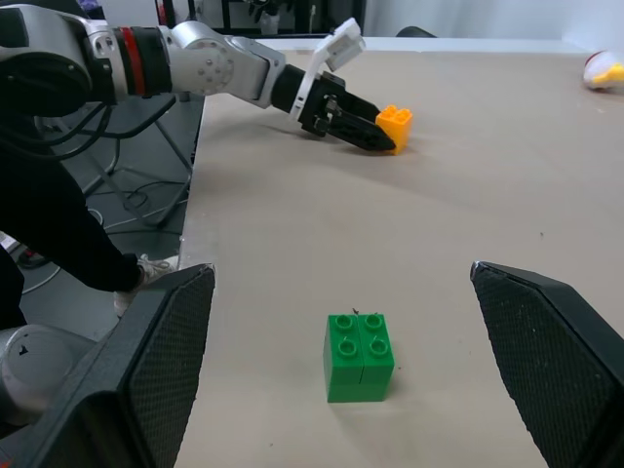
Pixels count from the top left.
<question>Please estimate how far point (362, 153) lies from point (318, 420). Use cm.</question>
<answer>~29.1cm</answer>
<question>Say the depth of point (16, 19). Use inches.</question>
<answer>~10.8in</answer>
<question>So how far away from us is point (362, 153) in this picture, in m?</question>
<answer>~0.418m</answer>
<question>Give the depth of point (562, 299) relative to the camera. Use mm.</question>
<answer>~72mm</answer>
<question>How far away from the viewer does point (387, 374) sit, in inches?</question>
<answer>~7.6in</answer>
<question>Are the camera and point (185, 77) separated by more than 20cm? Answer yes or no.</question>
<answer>yes</answer>
